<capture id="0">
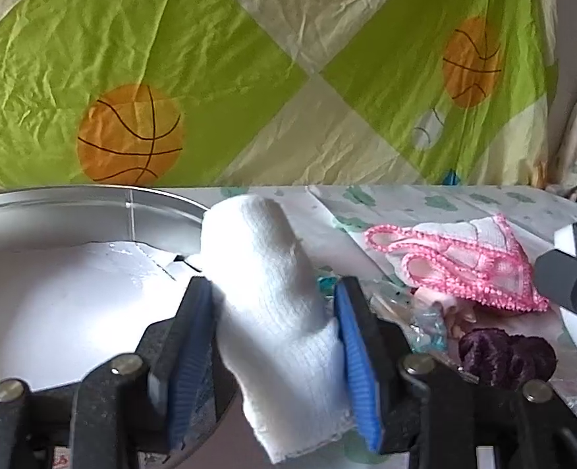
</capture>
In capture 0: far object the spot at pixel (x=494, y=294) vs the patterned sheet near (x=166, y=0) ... patterned sheet near (x=166, y=0)
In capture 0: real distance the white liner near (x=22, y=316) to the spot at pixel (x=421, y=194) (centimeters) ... 55
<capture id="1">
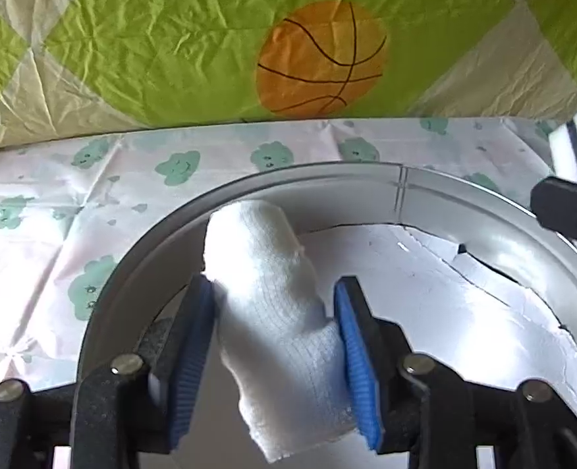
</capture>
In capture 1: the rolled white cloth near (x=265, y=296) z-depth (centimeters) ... 11
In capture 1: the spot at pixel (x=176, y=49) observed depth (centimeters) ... 37
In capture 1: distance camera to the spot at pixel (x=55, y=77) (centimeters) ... 37
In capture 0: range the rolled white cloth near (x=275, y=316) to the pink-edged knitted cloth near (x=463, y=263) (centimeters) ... 17
